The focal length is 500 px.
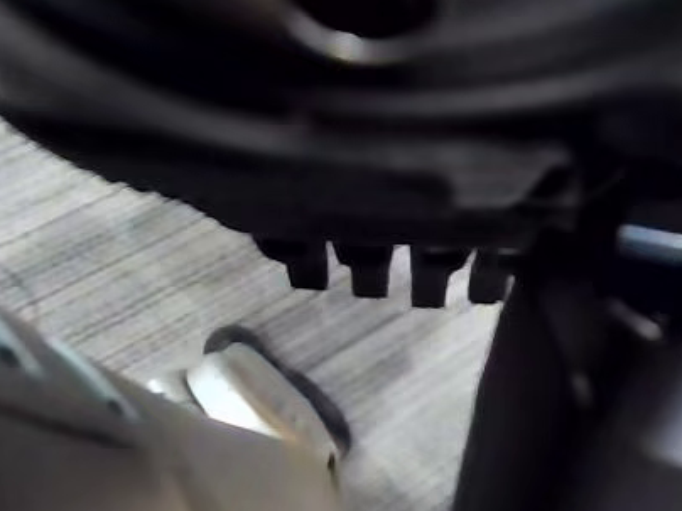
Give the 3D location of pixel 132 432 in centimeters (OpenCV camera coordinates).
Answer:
(-2.5, 2.1, 6.1)

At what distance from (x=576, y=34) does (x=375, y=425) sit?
1.847 ft

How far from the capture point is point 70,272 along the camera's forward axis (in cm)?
56.6

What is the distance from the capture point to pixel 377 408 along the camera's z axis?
0.565m

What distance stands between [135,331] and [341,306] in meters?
0.220

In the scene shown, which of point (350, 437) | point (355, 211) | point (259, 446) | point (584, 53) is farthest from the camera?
point (350, 437)

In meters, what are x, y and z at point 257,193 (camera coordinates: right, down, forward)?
(-0.010, -0.007, 0.067)

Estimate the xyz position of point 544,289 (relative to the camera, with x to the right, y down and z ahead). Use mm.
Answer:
(21, 3, 49)

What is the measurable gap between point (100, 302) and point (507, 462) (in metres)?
0.583

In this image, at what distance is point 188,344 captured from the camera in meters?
0.562

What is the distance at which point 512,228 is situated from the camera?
0.066 meters

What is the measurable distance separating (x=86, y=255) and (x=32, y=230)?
0.056 metres

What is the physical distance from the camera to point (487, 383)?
58 mm

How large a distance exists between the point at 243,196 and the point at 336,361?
516 millimetres

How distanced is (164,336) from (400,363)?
260 mm

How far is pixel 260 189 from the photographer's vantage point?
66mm

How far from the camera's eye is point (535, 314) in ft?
0.159

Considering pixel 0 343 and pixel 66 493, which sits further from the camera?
pixel 0 343

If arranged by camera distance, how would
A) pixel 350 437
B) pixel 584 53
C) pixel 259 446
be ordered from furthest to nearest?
pixel 350 437 > pixel 259 446 > pixel 584 53

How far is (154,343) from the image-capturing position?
0.560 metres

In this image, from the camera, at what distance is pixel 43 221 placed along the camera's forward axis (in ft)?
1.875

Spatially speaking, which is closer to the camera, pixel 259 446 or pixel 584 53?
pixel 584 53
